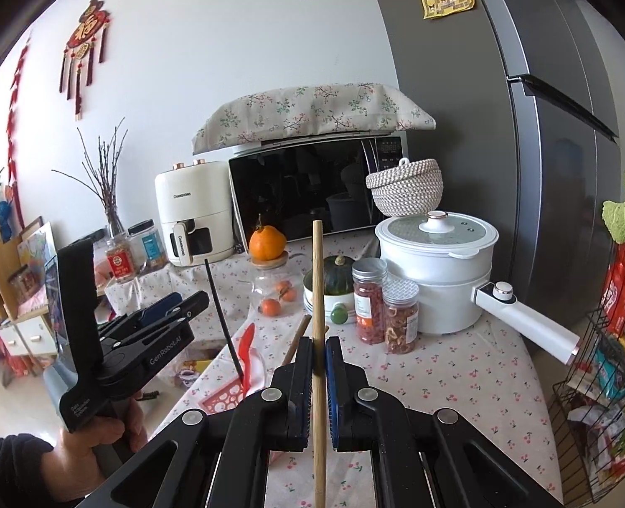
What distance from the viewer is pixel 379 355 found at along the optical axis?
40.8 cm

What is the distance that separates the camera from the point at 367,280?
396mm

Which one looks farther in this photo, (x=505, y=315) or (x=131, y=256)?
(x=131, y=256)

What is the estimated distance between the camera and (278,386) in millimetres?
84

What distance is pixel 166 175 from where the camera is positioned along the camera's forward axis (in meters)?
0.623

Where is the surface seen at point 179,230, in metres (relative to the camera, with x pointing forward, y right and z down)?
(0.611, -0.346, -0.068)

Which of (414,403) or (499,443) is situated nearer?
(499,443)

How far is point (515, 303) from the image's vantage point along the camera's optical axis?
297 millimetres

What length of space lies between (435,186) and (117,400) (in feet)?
1.861

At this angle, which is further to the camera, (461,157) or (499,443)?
(461,157)

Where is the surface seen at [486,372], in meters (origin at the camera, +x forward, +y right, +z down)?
(0.310, 0.278, 0.182)

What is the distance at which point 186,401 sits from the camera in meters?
0.358

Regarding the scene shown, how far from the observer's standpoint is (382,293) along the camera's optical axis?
15.15 inches

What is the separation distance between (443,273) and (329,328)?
0.249m

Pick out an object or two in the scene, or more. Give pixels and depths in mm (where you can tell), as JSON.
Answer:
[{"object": "red spoon", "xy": [247, 349], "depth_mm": 265}, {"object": "basket", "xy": [227, 397], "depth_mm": 271}, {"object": "wire rack", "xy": [595, 403]}, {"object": "upright wooden chopstick", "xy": [318, 298], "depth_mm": 135}]

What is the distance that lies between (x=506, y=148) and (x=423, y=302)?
1.402 ft

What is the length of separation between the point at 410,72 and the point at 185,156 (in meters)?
0.874

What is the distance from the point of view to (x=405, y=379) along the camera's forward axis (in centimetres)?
34.5
